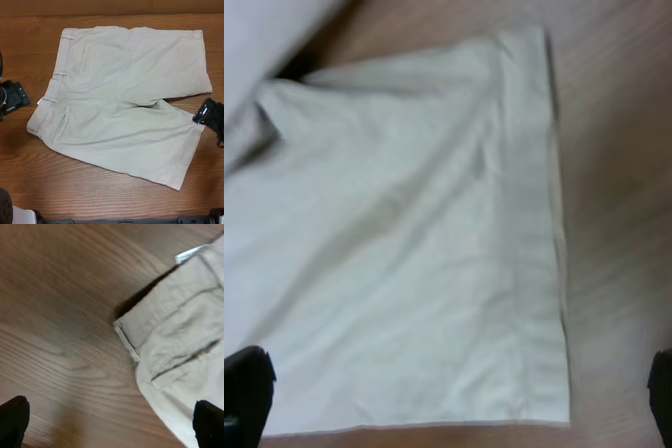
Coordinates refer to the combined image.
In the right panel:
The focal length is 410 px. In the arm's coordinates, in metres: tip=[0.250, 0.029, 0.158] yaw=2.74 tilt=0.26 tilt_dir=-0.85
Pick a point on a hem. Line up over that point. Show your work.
Hem: at (533, 224)
Spot straight below the gripper: (526, 195)
Gap right in the image ~ 0.006 m
Gap up in the image ~ -0.018 m
Image right, in the arm's axes = (cos(yaw), sin(yaw)) = (cos(2.74), sin(2.74)) = (-0.920, 0.391)
Image up, in the arm's axes = (-sin(yaw), cos(yaw)) = (-0.391, -0.920)
Move = gap right * image right + gap up * image up = 0.006 * (-0.920, 0.391) + (-0.018) * (-0.391, -0.920) = (0.002, 0.019) m
Goal = tip + move = (0.250, 0.029) + (0.002, 0.019) = (0.252, 0.048) m
Length of the move = sqrt(0.002**2 + 0.019**2) = 0.019 m
Lined up to begin with (within 0.02 m)? 0.019 < 0.02, so yes
